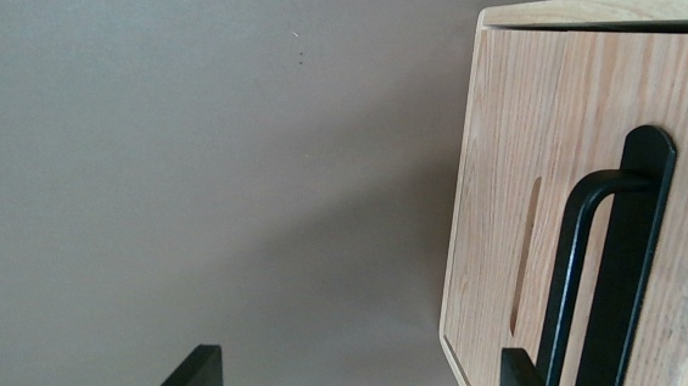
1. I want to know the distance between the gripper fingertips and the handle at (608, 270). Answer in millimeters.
127
